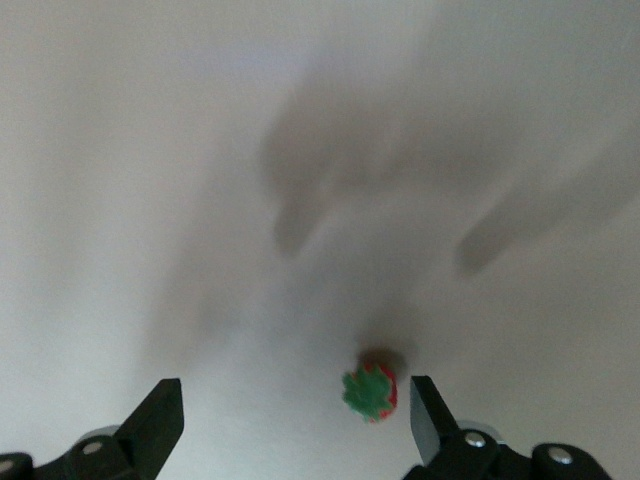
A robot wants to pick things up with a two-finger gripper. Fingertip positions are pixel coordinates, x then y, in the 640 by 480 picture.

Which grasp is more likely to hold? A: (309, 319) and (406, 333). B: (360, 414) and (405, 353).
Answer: B

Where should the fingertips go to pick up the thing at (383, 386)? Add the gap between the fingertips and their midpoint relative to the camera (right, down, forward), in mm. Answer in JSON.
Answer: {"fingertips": [[325, 378], [414, 389]], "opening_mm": 53, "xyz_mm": [28, 85, 230]}

